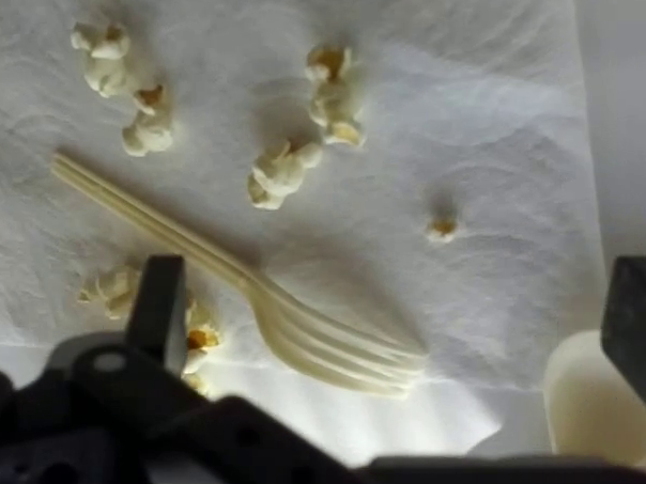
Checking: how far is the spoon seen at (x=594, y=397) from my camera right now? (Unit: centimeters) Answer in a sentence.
The camera depth at the spoon seen at (x=594, y=397) is 22.4 centimeters.
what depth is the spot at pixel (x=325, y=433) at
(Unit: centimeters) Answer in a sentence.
Along the camera's viewing axis, the spot at pixel (x=325, y=433) is 27.7 centimeters out.
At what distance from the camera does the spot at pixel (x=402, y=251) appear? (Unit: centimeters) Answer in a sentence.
The camera is separated from the spot at pixel (x=402, y=251) by 23.2 centimeters.
